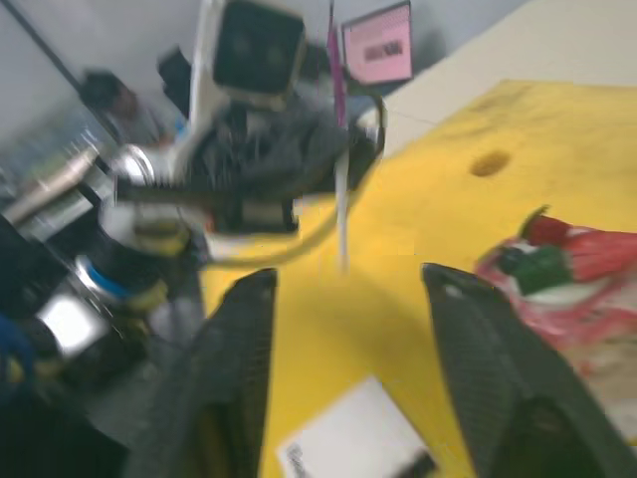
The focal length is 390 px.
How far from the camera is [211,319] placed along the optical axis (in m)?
0.073

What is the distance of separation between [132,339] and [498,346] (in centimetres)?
34.5

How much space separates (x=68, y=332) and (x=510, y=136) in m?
0.482

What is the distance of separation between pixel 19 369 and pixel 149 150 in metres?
0.186

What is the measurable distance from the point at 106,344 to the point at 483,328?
1.097 feet

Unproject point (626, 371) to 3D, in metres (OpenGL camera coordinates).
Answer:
(0.141, -0.061, -0.175)

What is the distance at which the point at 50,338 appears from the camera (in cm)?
30.8

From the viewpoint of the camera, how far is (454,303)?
82 mm

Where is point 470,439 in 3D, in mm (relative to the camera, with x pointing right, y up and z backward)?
(29, -38, -73)

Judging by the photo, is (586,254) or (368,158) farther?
(586,254)

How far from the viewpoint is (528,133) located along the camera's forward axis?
0.429 metres

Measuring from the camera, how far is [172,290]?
1.121 feet

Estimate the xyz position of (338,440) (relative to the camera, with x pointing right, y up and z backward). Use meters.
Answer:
(0.014, -0.132, -0.251)

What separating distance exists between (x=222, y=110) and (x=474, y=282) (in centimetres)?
16.0

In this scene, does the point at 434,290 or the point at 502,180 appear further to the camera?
the point at 502,180

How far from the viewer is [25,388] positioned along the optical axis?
28.0cm

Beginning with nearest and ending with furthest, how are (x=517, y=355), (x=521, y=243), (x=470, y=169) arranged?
(x=517, y=355)
(x=521, y=243)
(x=470, y=169)

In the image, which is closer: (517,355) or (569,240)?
(517,355)

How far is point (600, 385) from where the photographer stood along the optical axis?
0.179 meters

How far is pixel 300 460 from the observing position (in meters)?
0.255

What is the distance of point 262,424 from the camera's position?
0.238ft

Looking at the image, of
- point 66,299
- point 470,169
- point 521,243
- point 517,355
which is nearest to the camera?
point 517,355

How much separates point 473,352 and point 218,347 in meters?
0.046
